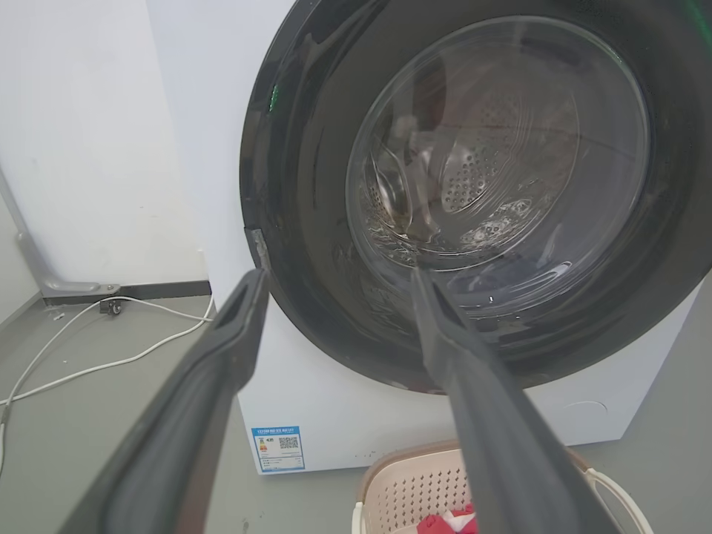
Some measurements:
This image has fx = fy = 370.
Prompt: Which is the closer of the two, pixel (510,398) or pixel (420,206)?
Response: pixel (510,398)

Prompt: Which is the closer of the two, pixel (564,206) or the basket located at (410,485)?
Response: pixel (564,206)

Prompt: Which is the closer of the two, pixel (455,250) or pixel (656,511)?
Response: pixel (455,250)

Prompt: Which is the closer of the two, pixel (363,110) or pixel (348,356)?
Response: pixel (363,110)

